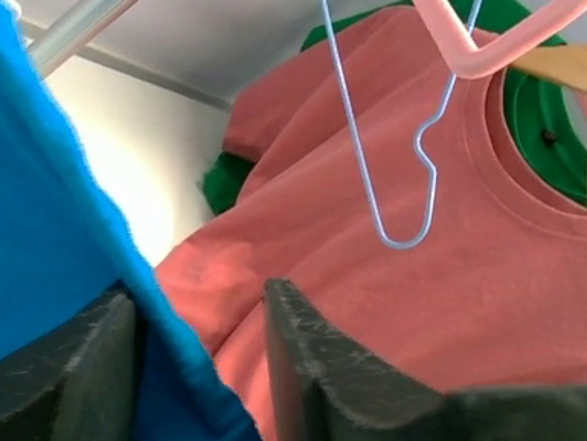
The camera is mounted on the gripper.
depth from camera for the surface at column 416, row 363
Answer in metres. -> 0.502 m.
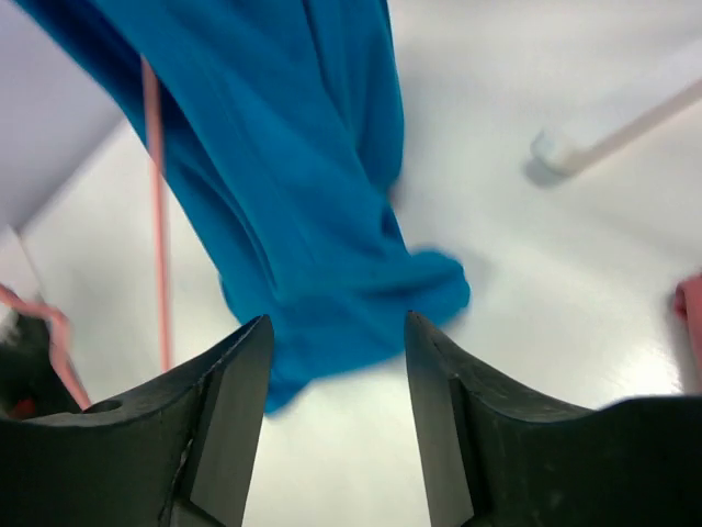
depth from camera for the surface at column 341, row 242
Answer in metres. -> 0.250 m.
